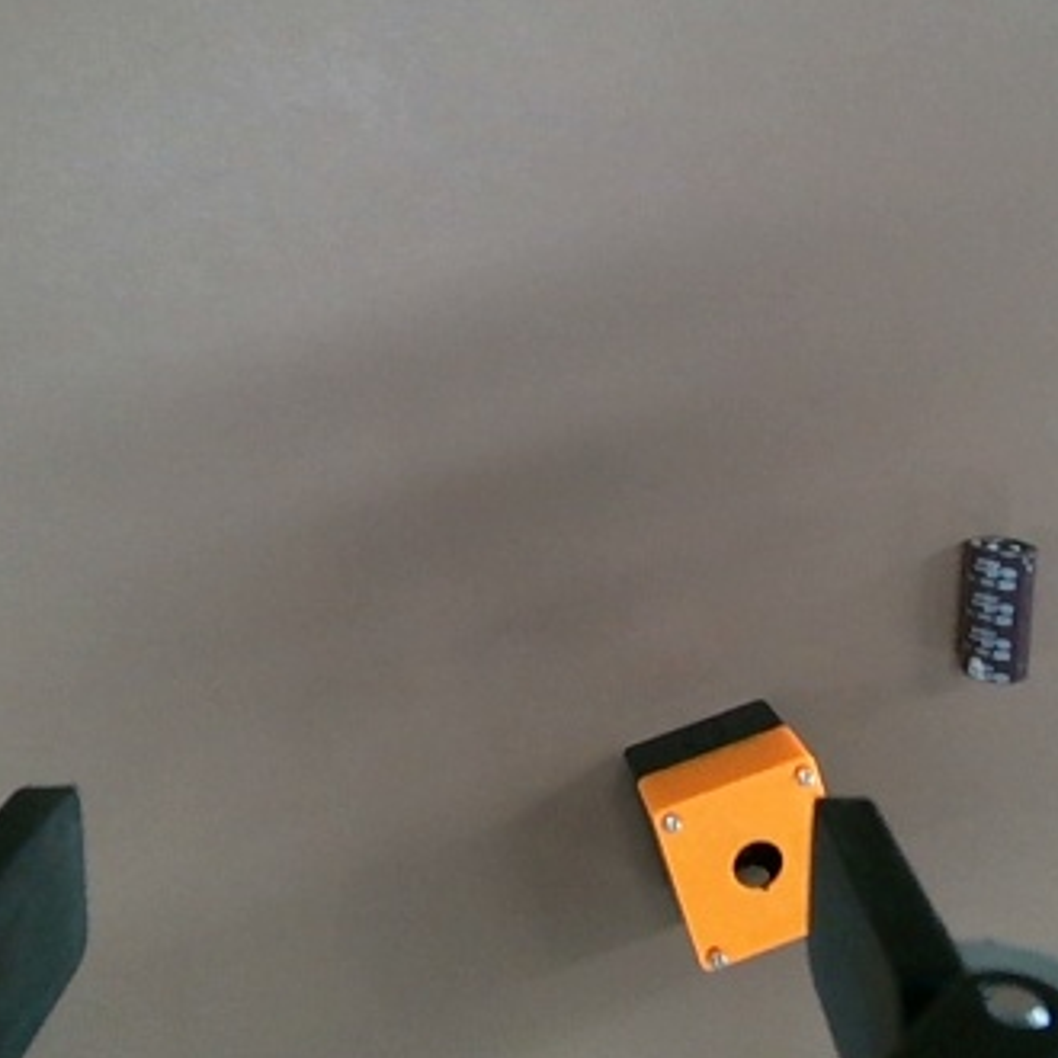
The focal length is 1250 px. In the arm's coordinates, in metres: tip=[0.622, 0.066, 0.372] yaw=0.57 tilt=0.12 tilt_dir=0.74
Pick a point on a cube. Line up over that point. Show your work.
Cube: at (729, 835)
Where the gripper would land: (403, 433)
Offset right in the picture ≈ 0.130 m
Offset up in the picture ≈ -0.165 m
Picture right, in the arm's axes = (cos(yaw), sin(yaw)) = (cos(0.57), sin(0.57)) = (0.842, 0.540)
Picture up, in the arm's axes = (-sin(yaw), cos(yaw)) = (-0.540, 0.842)
Move = offset right × picture right + offset up × picture up = 0.130 × (0.842, 0.540) + (-0.165) × (-0.540, 0.842) = (0.199, -0.069) m
Target = tip + move = (0.622, 0.066) + (0.199, -0.069) = (0.821, -0.003) m
Length of the move = √(0.199² + (-0.069)²) = 0.211 m
Already lined up (within 0.02 m)? 0.211 ≥ 0.02, so no
